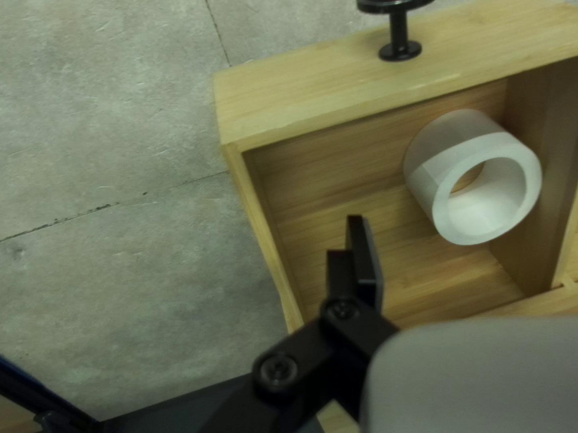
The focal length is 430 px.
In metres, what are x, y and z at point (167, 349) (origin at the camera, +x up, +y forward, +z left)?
(-0.145, 0.477, 0.133)

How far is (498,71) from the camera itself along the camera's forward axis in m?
0.150

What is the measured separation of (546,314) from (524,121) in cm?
10.8

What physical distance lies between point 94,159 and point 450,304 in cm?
26.5

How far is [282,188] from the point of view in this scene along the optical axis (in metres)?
0.243

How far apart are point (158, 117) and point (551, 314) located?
0.272m

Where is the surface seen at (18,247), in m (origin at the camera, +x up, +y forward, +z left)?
(-0.024, 0.347, 0.210)

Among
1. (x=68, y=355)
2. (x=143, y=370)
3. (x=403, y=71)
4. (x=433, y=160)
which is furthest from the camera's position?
(x=143, y=370)

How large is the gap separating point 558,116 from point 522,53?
0.061 meters

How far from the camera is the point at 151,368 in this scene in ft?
1.630

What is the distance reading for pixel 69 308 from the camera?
40.5 centimetres

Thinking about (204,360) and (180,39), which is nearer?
(180,39)

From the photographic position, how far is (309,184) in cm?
24.4

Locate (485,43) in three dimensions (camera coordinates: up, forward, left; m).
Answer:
(0.068, 0.164, -0.077)

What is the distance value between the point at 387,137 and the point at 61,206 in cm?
24.5

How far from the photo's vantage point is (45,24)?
0.247 m

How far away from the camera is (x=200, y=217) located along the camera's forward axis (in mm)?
361

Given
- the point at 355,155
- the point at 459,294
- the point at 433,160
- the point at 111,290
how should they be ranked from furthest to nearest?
the point at 111,290 → the point at 459,294 → the point at 355,155 → the point at 433,160

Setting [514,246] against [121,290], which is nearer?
[514,246]

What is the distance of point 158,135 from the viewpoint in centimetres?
30.5

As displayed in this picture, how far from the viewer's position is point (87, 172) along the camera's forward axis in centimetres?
31.3

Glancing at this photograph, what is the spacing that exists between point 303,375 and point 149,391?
1.649ft
